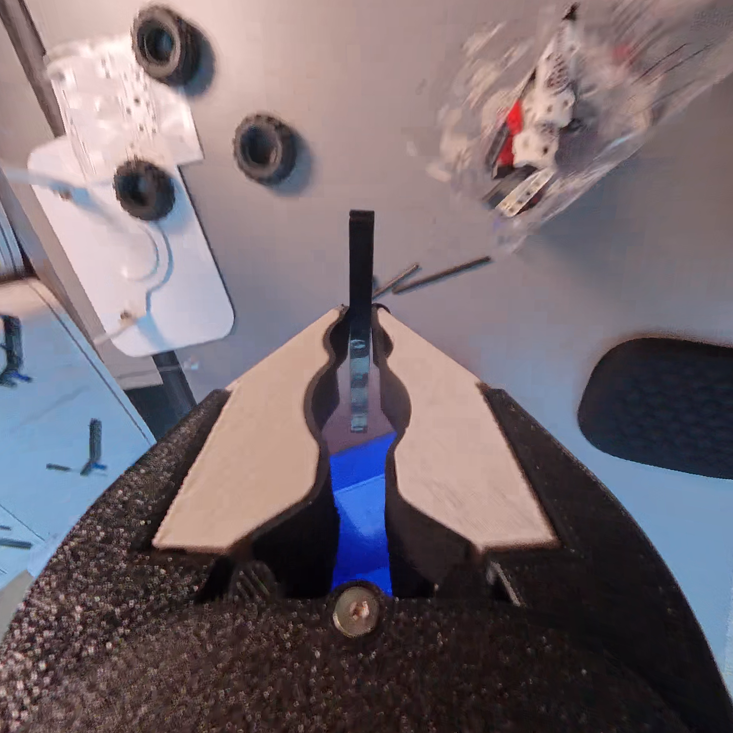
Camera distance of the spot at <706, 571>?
460 mm
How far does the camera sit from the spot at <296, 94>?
343 mm
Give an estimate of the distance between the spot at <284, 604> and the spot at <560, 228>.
377 mm
